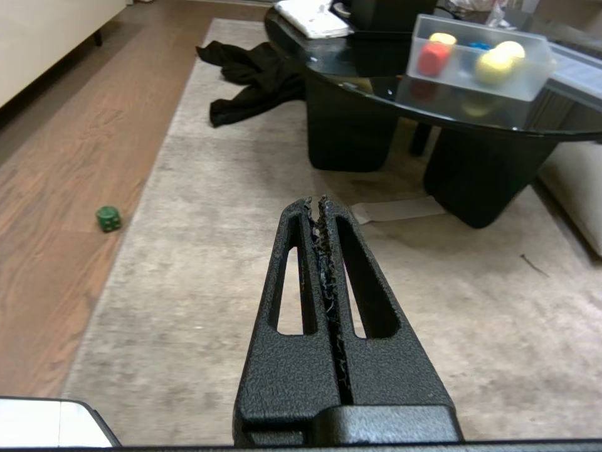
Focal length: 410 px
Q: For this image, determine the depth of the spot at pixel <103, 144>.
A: That's 125 centimeters.
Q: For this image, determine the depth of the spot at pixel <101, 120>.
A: That's 135 centimeters.
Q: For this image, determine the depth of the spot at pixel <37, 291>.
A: That's 83 centimeters.
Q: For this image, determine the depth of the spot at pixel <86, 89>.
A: That's 149 centimeters.
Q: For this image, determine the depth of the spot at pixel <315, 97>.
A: That's 110 centimeters.
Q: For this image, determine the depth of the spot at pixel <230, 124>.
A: That's 141 centimeters.
